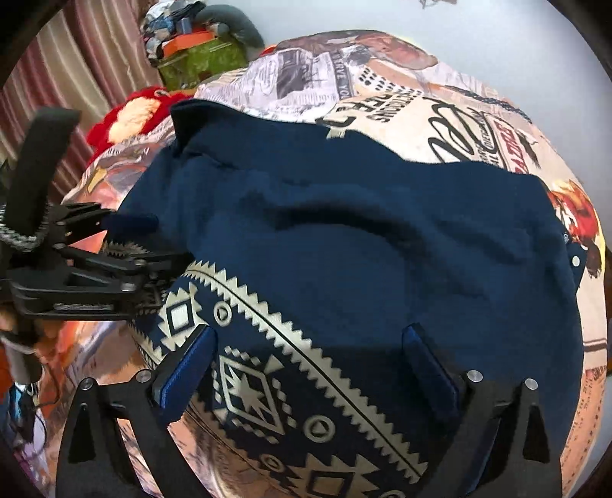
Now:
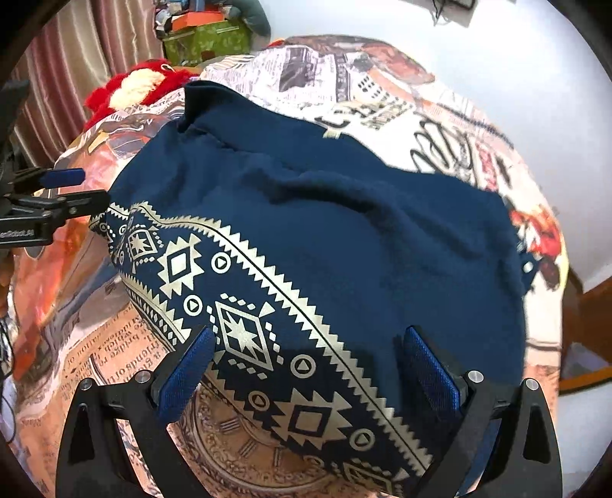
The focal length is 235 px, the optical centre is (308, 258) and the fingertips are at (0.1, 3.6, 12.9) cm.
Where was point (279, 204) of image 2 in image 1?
[283, 231]
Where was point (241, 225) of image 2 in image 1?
[241, 264]
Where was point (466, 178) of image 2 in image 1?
[494, 162]
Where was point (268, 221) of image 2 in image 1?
[272, 254]
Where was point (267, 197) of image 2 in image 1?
[269, 224]
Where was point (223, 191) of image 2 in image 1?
[223, 220]
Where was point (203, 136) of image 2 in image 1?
[198, 158]
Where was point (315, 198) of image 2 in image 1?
[322, 216]
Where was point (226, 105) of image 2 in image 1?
[219, 121]
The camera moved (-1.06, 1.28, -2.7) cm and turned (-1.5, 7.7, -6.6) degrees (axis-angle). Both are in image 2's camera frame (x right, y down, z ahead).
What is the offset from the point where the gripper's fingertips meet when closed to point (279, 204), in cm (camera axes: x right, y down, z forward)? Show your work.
In image 1: (283, 231)
Lens distortion: small
Without the rotation = (283, 231) rotated by (1.5, -7.7, 6.6) degrees = (254, 219)
Shift in x = 254 - 279 = -25 px
Pixels from centre = 254 - 308 = -54 px
Depth = (focal length × move right - pixels from centre × move ahead) / shift = (235 × (-1.06) - (-54) × (-2.7)) / (-25) = (-249.1 - 145.8) / (-25) = -394.9 / (-25) = 15.8 cm
Right of the camera = (x - centre x) × depth / focal length = (279 - 308) × 15.8 / 235 = -1.9 cm
Down from the camera = (y - centre y) × depth / focal length = (204 - 258) × 15.8 / 235 = -3.6 cm
From the fingertips = (right, down, depth) - fingertips = (-1.9, -3.6, 15.8) - (0.1, 3.6, 12.9) = (-2.0, -7.2, 2.9) cm
Between the fingers? no
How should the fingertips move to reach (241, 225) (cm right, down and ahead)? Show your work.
In image 1: (241, 264)
Lens distortion: small
Without the rotation = (241, 264) rotated by (1.5, -7.7, 6.6) degrees = (205, 248)
Shift in x = 205 - 241 = -36 px
Pixels from centre = 205 - 308 = -103 px
Depth = (focal length × move right - pixels from centre × move ahead) / shift = (235 × (-1.06) - (-103) × (-2.7)) / (-36) = (-249.1 - 278.1) / (-36) = -527.2 / (-36) = 14.6 cm
Right of the camera = (x - centre x) × depth / focal length = (241 - 308) × 14.6 / 235 = -4.2 cm
Down from the camera = (y - centre y) × depth / focal length = (225 - 258) × 14.6 / 235 = -2.1 cm
From the fingertips = (right, down, depth) - fingertips = (-4.2, -2.1, 14.6) - (0.1, 3.6, 12.9) = (-4.3, -5.7, 1.7) cm
Between the fingers? no
